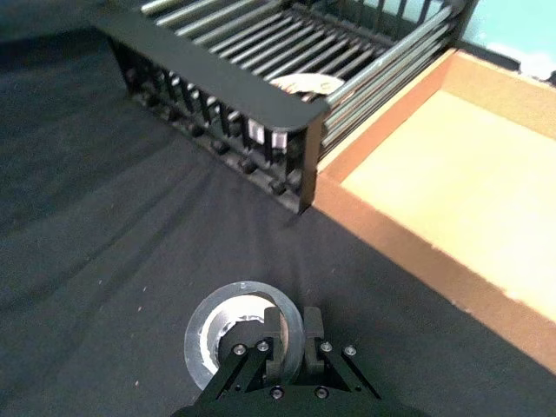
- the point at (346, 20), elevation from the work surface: 1.9 centimetres
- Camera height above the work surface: 20.2 centimetres
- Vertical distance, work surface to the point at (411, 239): 3.1 centimetres
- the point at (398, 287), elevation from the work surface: 0.0 centimetres
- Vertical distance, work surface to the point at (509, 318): 2.0 centimetres
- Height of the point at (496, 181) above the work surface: 0.0 centimetres
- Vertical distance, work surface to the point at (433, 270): 1.7 centimetres
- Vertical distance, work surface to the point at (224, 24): 2.9 centimetres
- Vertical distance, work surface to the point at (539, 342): 1.7 centimetres
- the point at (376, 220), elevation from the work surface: 2.8 centimetres
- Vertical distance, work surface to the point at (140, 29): 8.5 centimetres
